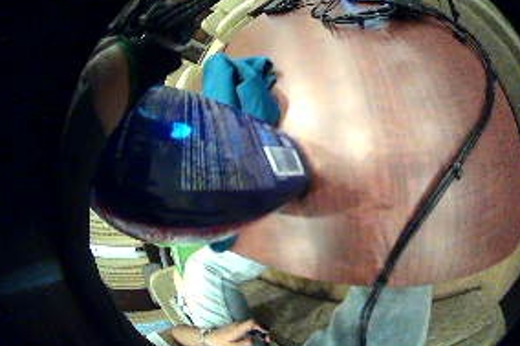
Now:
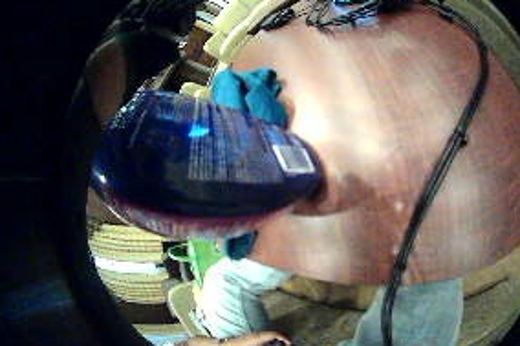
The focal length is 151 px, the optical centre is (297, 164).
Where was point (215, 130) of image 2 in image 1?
[206, 132]
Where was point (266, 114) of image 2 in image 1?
[257, 109]
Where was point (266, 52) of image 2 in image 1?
[265, 39]
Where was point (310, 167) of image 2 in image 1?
[300, 169]
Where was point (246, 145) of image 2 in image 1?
[238, 148]
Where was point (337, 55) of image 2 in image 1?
[340, 55]
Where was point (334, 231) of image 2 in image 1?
[319, 232]
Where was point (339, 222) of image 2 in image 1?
[325, 223]
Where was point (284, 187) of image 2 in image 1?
[274, 192]
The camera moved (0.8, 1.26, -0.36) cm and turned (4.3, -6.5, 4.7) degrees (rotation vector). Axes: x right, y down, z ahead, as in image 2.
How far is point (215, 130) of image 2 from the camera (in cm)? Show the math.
Same point in image 1: (206, 132)
Lens distortion: too large to triangulate
Estimated depth ≈ 9.6 cm
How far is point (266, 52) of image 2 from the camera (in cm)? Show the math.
Same point in image 1: (265, 39)
Lens distortion: too large to triangulate
Estimated depth ≈ 32.2 cm
